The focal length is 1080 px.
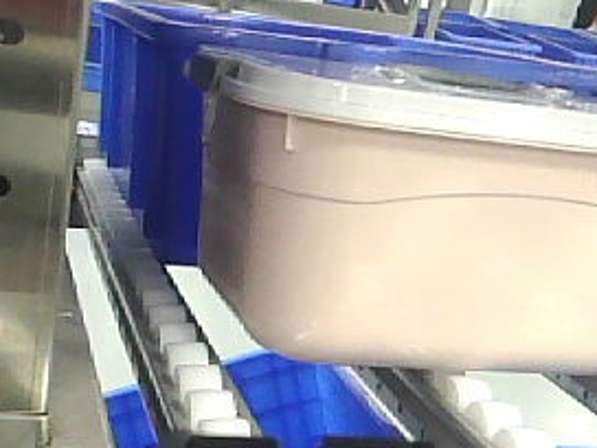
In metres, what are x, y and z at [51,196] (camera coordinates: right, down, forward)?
(-0.081, -0.009, 0.354)

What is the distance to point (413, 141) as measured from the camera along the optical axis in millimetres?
539

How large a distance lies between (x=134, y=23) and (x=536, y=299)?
1.224ft

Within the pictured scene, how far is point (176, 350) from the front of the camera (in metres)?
0.513

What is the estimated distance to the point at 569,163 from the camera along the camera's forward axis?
1.877 feet

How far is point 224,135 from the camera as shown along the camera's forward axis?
0.581 metres

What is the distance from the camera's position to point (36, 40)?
33.1cm

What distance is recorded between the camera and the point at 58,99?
34.0cm

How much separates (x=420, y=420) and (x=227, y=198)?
16.4 centimetres

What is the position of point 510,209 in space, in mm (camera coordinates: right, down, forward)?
(111, -7, 571)

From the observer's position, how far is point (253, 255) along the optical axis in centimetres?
57.6

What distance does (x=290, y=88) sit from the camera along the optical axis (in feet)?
1.737

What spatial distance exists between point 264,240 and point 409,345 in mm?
97

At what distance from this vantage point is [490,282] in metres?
0.584

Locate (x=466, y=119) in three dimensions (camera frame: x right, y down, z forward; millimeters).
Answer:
(82, -51, 537)

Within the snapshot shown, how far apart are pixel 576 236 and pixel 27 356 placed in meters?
0.328

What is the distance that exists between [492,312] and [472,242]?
4.7 cm
